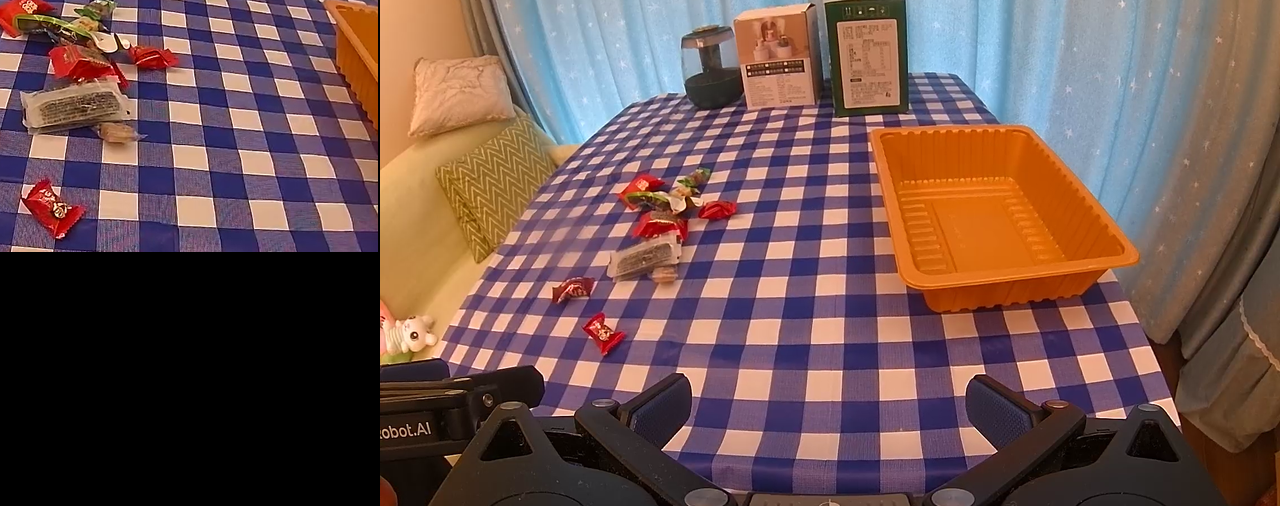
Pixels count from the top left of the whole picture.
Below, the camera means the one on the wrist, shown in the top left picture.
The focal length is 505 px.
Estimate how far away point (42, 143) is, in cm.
39.1
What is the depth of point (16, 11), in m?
0.498
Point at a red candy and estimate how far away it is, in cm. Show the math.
Position in the image: (52, 208)
Opposite edges: (30, 189), (73, 227)
Span in pixels = sqrt((73 - 30)^2 + (227 - 189)^2) = 57 px
True span ≈ 3.8 cm
Distance = focal length * true span / span in pixels = 505 * 3.8 / 57 = 33.7 cm
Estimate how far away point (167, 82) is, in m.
0.472
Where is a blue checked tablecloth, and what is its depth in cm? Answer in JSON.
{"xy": [234, 157], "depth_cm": 41.1}
